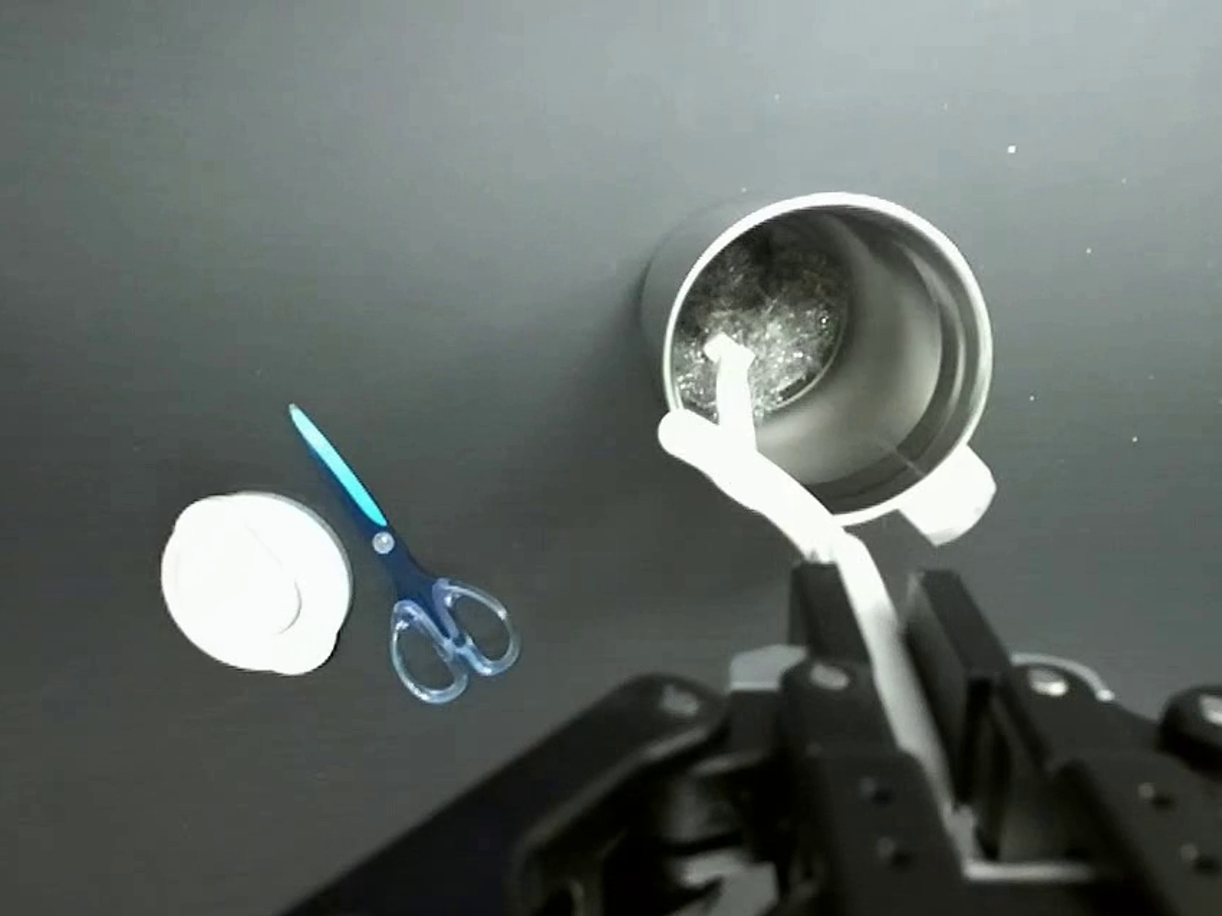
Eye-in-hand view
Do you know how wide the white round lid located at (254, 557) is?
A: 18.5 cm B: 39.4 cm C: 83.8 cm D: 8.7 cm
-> D
